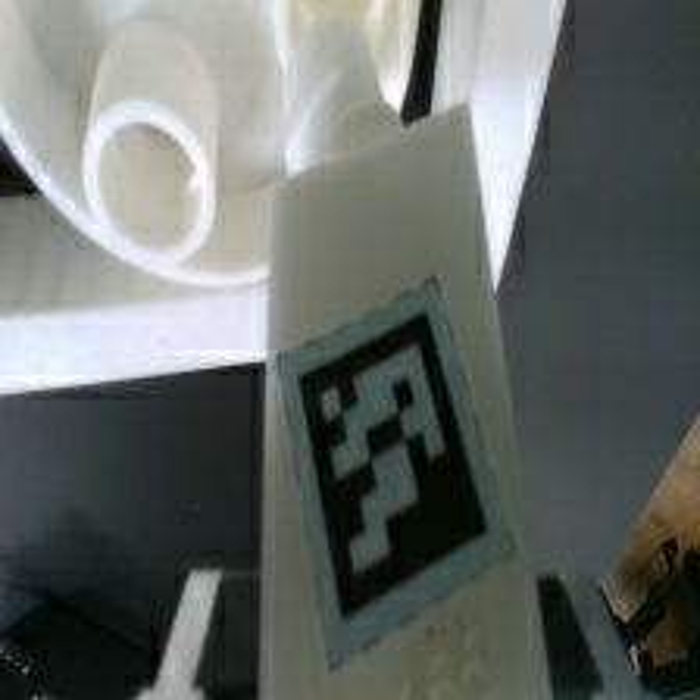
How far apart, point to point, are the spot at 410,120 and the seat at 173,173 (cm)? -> Approx. 7.7 centimeters.
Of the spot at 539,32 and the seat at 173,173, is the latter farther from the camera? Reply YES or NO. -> YES.
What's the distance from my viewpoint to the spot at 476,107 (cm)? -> Approx. 13.1 centimeters.
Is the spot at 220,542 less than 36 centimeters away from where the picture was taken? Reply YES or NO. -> YES.
